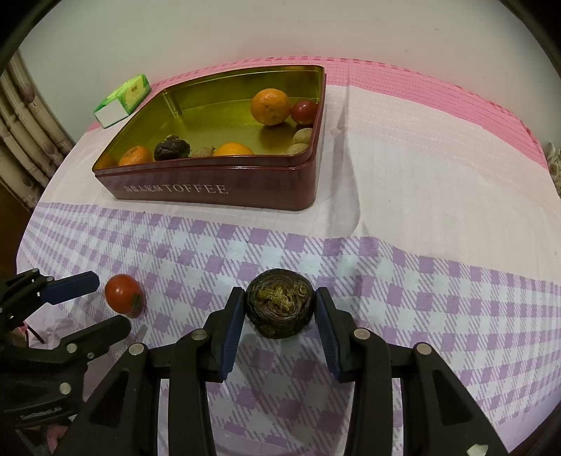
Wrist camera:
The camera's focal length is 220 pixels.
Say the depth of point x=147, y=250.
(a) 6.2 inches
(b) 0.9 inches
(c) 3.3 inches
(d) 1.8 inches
(a) 6.2 inches
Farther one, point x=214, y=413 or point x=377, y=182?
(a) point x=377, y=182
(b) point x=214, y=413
(a) point x=377, y=182
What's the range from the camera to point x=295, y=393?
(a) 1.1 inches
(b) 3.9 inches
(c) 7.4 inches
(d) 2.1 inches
(b) 3.9 inches
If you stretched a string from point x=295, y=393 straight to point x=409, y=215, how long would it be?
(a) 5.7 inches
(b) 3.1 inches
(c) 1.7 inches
(a) 5.7 inches
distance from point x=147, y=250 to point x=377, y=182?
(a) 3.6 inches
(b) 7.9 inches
(b) 7.9 inches
